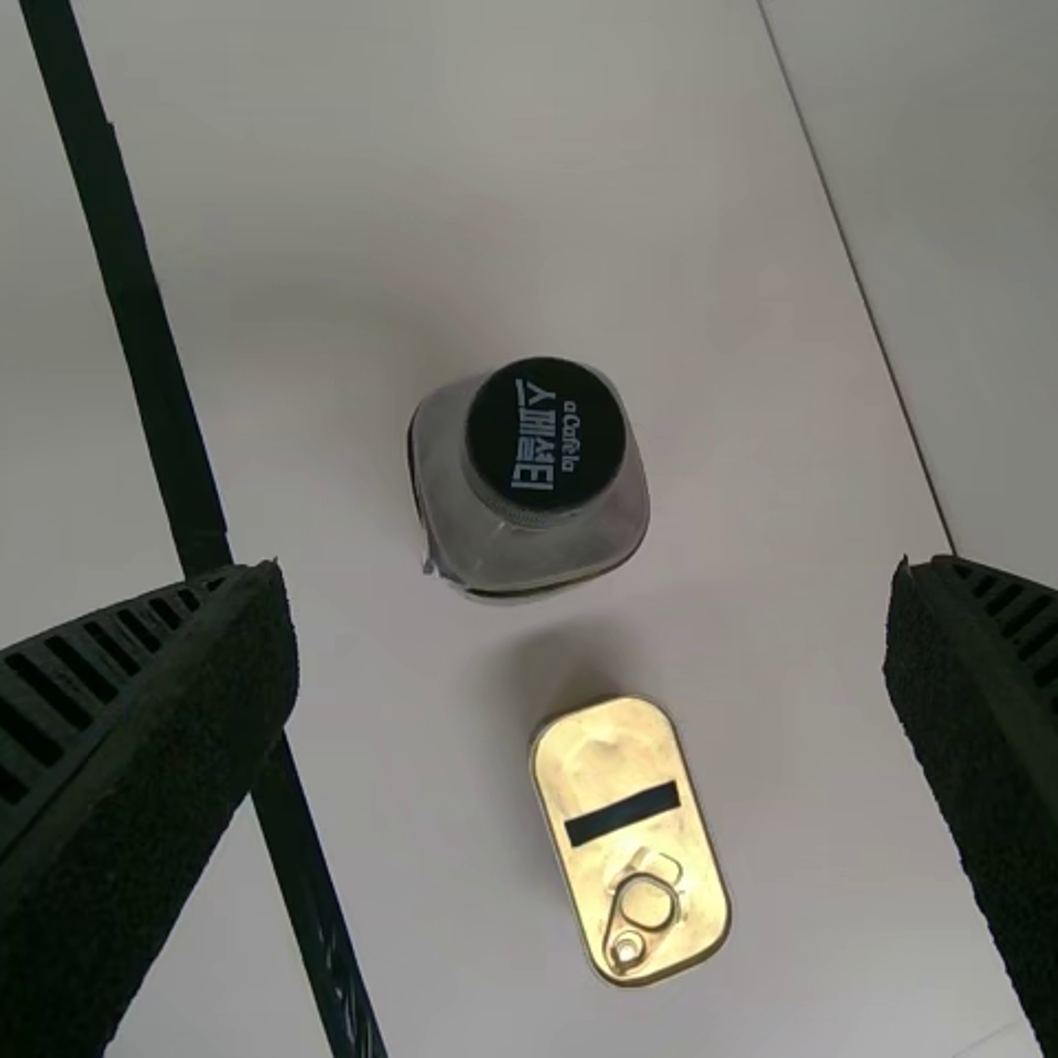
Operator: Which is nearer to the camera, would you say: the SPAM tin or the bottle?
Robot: the bottle
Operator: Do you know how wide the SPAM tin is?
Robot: 2.1 inches
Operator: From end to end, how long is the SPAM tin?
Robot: 3.9 inches
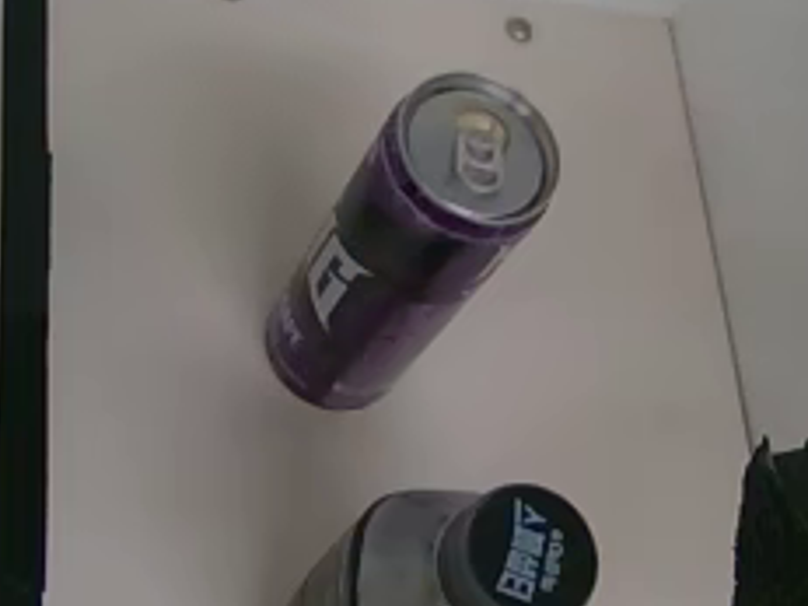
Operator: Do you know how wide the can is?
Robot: 2.1 inches
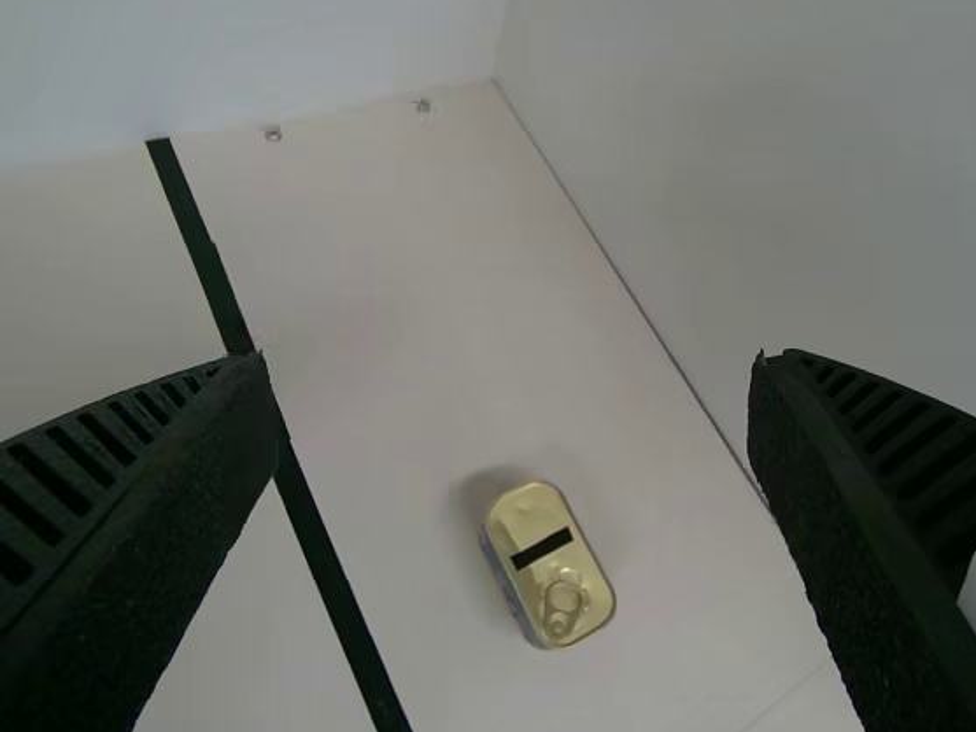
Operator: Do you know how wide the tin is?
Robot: 2.4 inches
